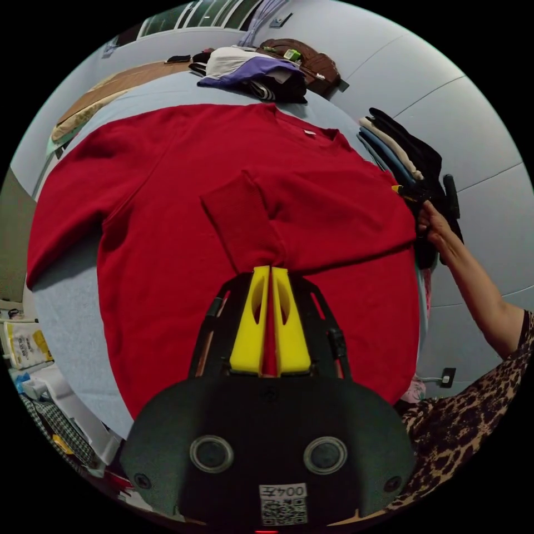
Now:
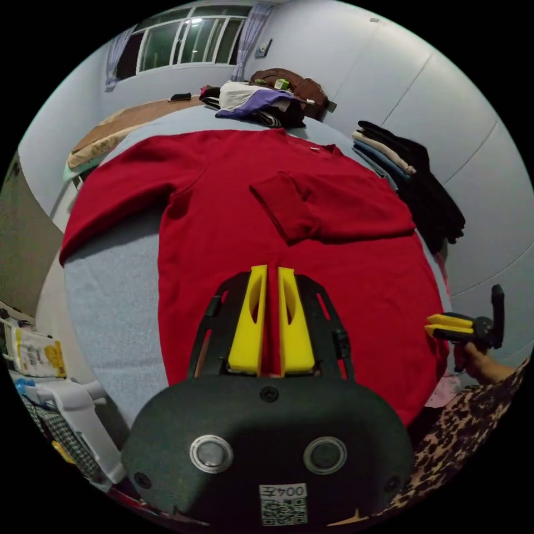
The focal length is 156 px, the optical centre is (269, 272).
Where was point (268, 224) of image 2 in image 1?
[219, 253]
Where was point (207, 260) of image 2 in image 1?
[146, 306]
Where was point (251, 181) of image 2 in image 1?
[207, 187]
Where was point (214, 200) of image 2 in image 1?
[157, 218]
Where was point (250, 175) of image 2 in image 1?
[210, 174]
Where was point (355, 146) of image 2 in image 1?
[361, 134]
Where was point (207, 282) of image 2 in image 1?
[147, 331]
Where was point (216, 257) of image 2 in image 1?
[154, 302]
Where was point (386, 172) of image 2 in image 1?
[390, 170]
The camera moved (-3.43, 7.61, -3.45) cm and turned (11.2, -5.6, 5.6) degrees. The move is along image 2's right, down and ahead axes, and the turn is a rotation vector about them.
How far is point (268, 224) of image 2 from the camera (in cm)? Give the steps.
Match in image 1: (219, 253)
Lens distortion: small
Without the rotation = (219, 253) rotated by (-11.2, 5.6, -5.6) degrees = (235, 288)
Shift in y = 288 - 224 = 64 px
Pixels from centre = 288 - 272 = 16 px
Depth = (focal length * move down - pixels from centre * move ahead) / shift = (156 * 7.61 - 16 * (-3.45)) / 64 = (1187.16 - (-55.2)) / 64 = 1242.36 / 64 = 19.4 cm
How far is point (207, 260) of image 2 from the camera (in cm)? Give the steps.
Match in image 1: (146, 306)
Lens distortion: too large to triangulate
Depth by eye ≈ 15.1 cm
